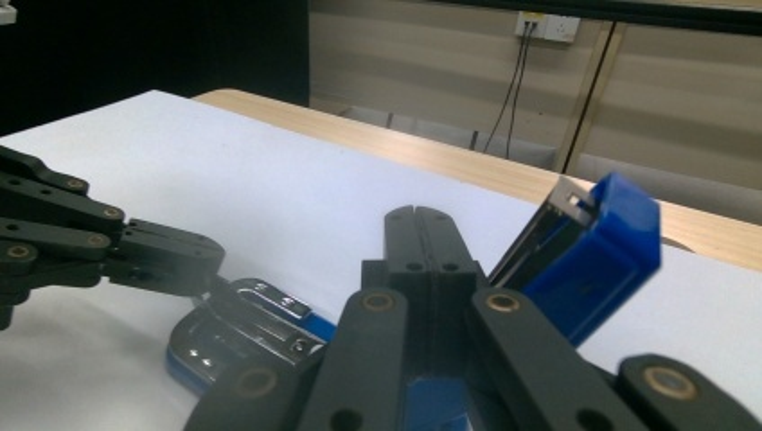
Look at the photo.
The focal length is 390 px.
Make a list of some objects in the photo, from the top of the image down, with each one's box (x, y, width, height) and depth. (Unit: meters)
- white power outlet: [514, 11, 66, 32]; 1.143 m
- blue stapler: [167, 278, 167, 117]; 0.164 m

